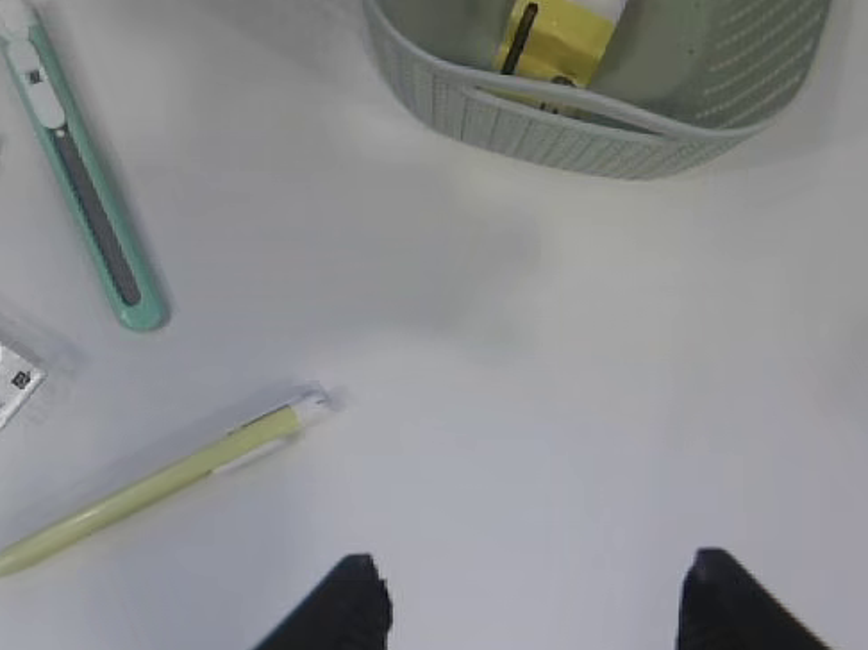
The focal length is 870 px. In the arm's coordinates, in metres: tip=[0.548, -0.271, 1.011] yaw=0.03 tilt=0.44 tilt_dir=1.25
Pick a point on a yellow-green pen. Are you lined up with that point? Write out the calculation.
Yellow-green pen: at (161, 483)
Going straight down, the gripper lands at: (426, 448)
Error right in the image ≈ -0.094 m
Error up in the image ≈ -0.009 m
Image right, in the arm's axes = (cos(yaw), sin(yaw)) = (cos(0.03), sin(0.03)) = (1.000, 0.030)
Image up, in the arm's axes = (-sin(yaw), cos(yaw)) = (-0.030, 1.000)
Move = error right × image right + error up × image up = -0.094 × (1.000, 0.030) + (-0.009) × (-0.030, 1.000) = (-0.094, -0.012) m
Goal = tip + move = (0.548, -0.271) + (-0.094, -0.012) = (0.454, -0.283) m
Length of the move = √((-0.094)² + (-0.012)²) = 0.095 m
Lined up (within 0.02 m)? 0.095 ≥ 0.02, so no
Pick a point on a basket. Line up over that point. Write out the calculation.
Basket: at (588, 133)
Going straight down, the gripper lands at: (426, 448)
Error right in the image ≈ 0.047 m
Error up in the image ≈ 0.107 m
Image right, in the arm's axes = (cos(yaw), sin(yaw)) = (cos(0.03), sin(0.03)) = (1.000, 0.030)
Image up, in the arm's axes = (-sin(yaw), cos(yaw)) = (-0.030, 1.000)
Move = error right × image right + error up × image up = 0.047 × (1.000, 0.030) + 0.107 × (-0.030, 1.000) = (0.044, 0.108) m
Goal = tip + move = (0.548, -0.271) + (0.044, 0.108) = (0.592, -0.163) m
Length of the move = √(0.044² + 0.108²) = 0.117 m
Lined up to begin with (within 0.02 m)? 0.117 ≥ 0.02, so no
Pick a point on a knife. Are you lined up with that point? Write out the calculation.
Knife: at (79, 177)
Going straight down, the gripper lands at: (426, 448)
Error right in the image ≈ -0.124 m
Error up in the image ≈ 0.100 m
Image right, in the arm's axes = (cos(yaw), sin(yaw)) = (cos(0.03), sin(0.03)) = (1.000, 0.030)
Image up, in the arm's axes = (-sin(yaw), cos(yaw)) = (-0.030, 1.000)
Move = error right × image right + error up × image up = -0.124 × (1.000, 0.030) + 0.100 × (-0.030, 1.000) = (-0.127, 0.096) m
Goal = tip + move = (0.548, -0.271) + (-0.127, 0.096) = (0.421, -0.175) m
Length of the move = √((-0.127)² + 0.096²) = 0.159 m
Lined up (within 0.02 m)? 0.159 ≥ 0.02, so no
